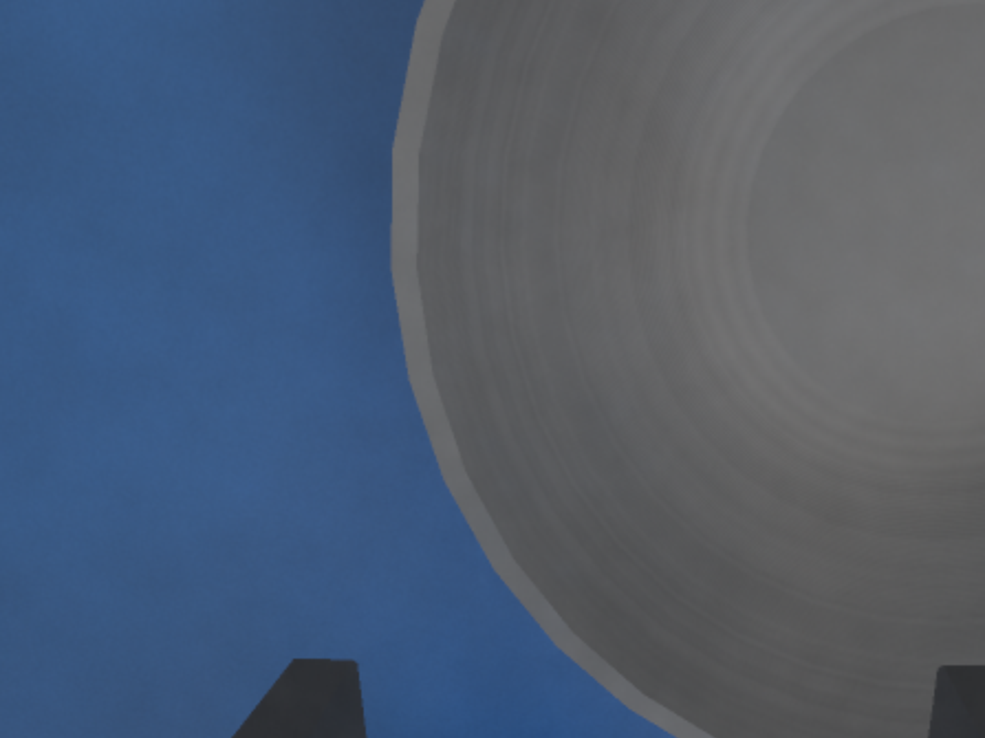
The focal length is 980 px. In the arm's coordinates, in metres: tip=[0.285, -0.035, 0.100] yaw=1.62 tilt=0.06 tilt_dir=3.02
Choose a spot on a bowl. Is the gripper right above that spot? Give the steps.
Bowl: pixel (893, 309)
Where the gripper would land: (644, 625)
Error right in the picture ~ 0.040 m
Error up in the picture ~ 0.039 m
Picture right, in the arm's axes = (cos(yaw), sin(yaw)) = (cos(1.62), sin(1.62)) = (-0.049, 0.999)
Picture up, in the arm's axes = (-sin(yaw), cos(yaw)) = (-0.999, -0.049)
Move = error right * picture right + error up * picture up = 0.040 * (-0.049, 0.999) + 0.039 * (-0.999, -0.049) = (-0.041, 0.038) m
Target = tip + move = (0.285, -0.035) + (-0.041, 0.038) = (0.244, 0.003) m
Distance to move = sqrt((-0.041)**2 + 0.038**2) = 0.056 m
Lined up (within 0.02 m)? 0.056 >= 0.02, so no
